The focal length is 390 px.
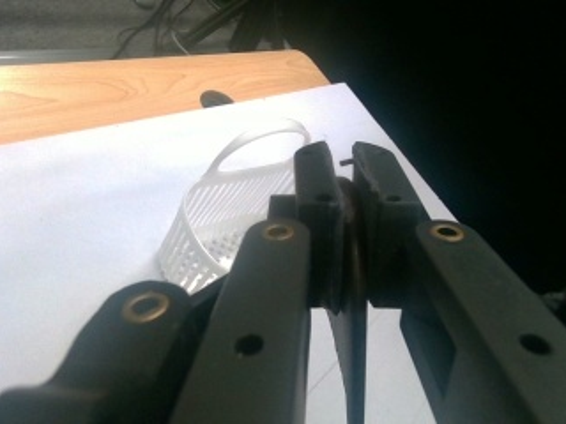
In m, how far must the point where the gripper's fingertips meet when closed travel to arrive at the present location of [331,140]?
0.435

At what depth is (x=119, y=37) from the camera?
4.525 ft

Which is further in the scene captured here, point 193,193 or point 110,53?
point 110,53

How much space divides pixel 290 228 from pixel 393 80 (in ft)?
3.889

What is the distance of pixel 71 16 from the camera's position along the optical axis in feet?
4.329

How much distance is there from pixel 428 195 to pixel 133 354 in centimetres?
57.8

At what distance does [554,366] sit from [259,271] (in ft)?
0.154

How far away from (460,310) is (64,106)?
0.409 meters

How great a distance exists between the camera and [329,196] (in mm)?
90

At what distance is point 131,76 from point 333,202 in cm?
41.7

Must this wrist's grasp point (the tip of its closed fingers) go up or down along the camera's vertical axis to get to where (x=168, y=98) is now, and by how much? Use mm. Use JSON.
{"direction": "up", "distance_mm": 125}

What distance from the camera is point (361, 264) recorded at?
3.57 inches

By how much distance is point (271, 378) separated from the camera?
0.162ft

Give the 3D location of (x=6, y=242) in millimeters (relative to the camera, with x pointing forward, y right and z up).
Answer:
(276, -188, -21)

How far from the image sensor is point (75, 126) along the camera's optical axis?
1.213ft

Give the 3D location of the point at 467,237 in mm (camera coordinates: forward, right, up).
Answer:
(75, 38, -5)

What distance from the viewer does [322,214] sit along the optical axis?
0.088 m

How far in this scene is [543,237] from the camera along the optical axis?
1.048 m

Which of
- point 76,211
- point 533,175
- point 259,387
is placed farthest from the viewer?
point 533,175

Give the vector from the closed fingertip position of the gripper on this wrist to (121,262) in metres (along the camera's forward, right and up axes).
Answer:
(0.199, -0.137, -0.043)

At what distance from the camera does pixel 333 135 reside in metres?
0.536

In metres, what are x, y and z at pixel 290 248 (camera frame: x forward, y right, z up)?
(0.077, 0.002, -0.007)

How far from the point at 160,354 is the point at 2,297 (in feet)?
0.860

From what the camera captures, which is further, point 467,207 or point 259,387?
point 467,207

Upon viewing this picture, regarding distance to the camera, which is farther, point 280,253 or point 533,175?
point 533,175

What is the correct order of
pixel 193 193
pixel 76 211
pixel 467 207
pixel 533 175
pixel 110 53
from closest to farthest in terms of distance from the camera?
pixel 193 193
pixel 76 211
pixel 533 175
pixel 467 207
pixel 110 53

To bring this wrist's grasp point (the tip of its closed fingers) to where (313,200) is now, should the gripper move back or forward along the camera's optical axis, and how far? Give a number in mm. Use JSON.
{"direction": "back", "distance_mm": 18}
